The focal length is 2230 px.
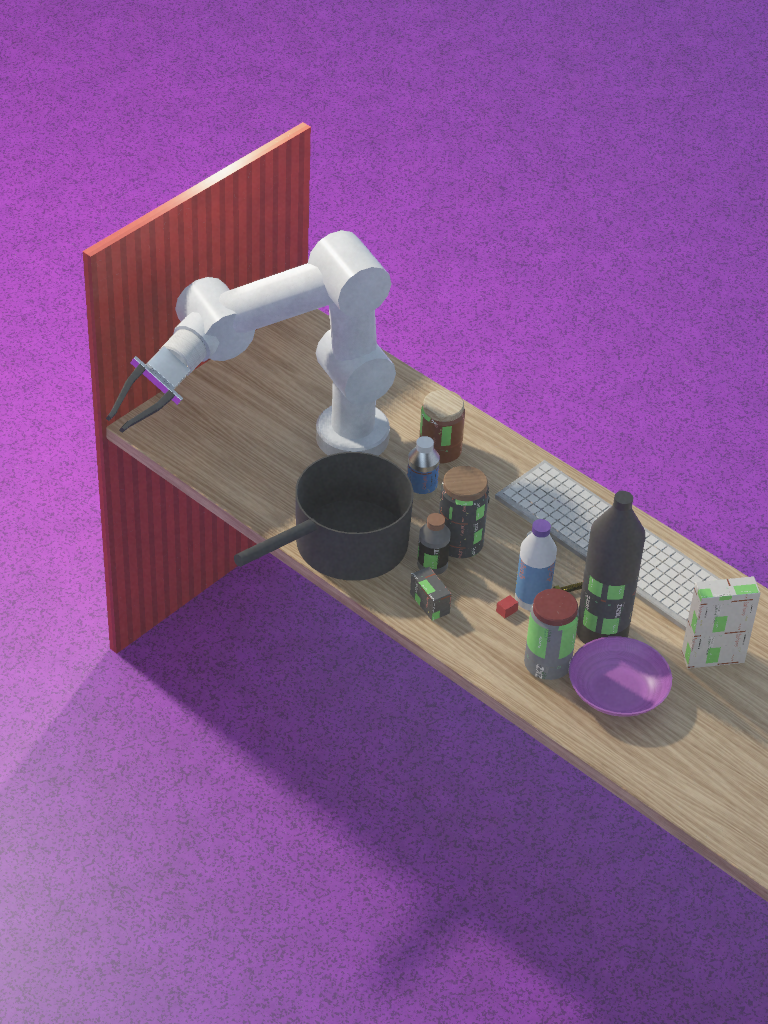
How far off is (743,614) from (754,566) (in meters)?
1.118

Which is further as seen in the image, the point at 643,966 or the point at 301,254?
the point at 301,254

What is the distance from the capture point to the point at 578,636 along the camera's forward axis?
12.139ft

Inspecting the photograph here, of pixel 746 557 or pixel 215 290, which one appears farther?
pixel 746 557

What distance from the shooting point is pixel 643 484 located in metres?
4.851

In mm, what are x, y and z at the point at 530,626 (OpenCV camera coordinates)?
(235, 184, 3575)

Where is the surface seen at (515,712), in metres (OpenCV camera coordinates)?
(0.211, 0.322, 3.580)

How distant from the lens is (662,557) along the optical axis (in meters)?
3.818

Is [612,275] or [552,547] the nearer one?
[552,547]

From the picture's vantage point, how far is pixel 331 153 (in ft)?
18.622

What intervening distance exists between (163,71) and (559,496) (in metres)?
2.462

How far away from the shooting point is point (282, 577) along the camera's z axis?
4608 mm

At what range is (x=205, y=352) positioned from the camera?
380.9 centimetres

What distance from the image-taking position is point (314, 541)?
373.9 centimetres

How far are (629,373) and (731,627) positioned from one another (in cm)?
158.9

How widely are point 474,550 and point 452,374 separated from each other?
1.331 m

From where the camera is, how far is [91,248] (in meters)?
3.753
